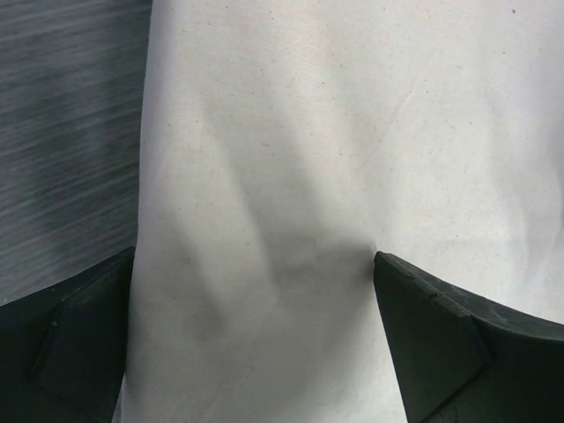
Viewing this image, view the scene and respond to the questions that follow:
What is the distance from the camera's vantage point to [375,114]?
0.528 ft

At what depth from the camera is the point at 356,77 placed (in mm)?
155

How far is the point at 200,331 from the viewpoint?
13.6cm

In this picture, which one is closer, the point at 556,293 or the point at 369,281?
the point at 369,281

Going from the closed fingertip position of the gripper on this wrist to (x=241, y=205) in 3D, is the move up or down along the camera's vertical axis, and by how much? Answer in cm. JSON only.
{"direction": "up", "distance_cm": 2.1}

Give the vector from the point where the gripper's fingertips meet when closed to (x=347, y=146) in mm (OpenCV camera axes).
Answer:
(35, -45, 7)

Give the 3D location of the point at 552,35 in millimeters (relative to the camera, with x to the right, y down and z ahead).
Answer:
(141, -92, 203)

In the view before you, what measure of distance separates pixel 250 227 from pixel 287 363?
0.059 meters

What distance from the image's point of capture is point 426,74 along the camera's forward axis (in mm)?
171

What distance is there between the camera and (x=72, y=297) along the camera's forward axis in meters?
0.093

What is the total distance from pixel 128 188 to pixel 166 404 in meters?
0.094

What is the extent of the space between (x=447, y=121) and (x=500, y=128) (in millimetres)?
37

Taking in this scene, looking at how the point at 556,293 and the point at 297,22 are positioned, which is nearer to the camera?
the point at 297,22

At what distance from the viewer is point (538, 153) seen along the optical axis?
0.210 meters

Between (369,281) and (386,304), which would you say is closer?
(386,304)

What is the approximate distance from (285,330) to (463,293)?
7.4 cm

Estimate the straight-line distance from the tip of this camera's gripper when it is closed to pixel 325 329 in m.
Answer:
0.041

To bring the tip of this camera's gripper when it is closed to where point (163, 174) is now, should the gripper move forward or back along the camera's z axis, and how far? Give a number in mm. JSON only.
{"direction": "back", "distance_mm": 22}

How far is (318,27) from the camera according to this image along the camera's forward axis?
0.146 m

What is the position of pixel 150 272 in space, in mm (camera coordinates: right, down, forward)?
(-45, 21, 127)

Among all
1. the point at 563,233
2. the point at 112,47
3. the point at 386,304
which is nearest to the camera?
the point at 386,304

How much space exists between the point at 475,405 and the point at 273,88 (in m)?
0.113

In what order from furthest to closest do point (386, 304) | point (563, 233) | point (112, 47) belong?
1. point (563, 233)
2. point (112, 47)
3. point (386, 304)

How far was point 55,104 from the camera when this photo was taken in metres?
0.155

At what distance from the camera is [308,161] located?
147mm

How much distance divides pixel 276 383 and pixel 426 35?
16.2 cm

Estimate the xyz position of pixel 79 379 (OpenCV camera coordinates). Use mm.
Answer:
(-51, 42, 92)
